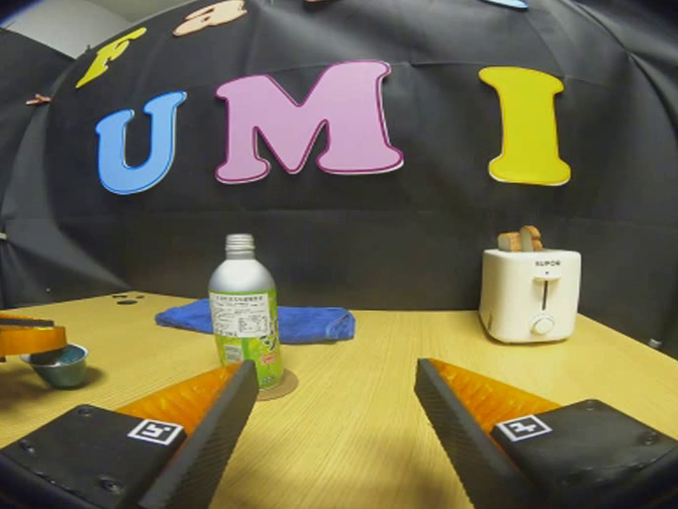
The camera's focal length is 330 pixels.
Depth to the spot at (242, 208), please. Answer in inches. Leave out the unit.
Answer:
23.5
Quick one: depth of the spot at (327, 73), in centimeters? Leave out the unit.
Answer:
50.9
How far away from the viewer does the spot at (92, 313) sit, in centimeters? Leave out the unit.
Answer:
49.2
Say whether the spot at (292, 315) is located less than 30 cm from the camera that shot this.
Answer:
nope
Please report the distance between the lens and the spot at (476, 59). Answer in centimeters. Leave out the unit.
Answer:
45.2
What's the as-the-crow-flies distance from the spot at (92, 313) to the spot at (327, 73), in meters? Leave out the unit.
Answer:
0.721
